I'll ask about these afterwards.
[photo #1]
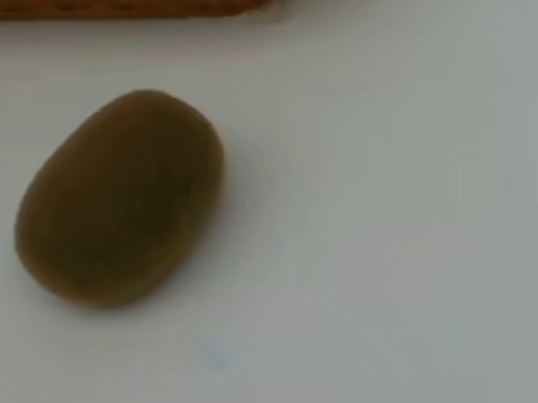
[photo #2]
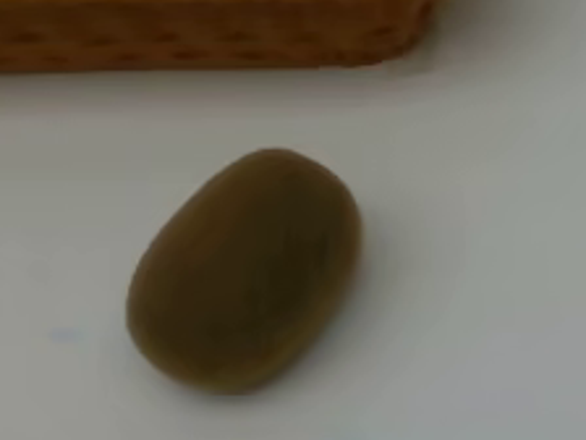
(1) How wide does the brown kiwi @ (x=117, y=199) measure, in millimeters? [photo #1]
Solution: 80 millimetres
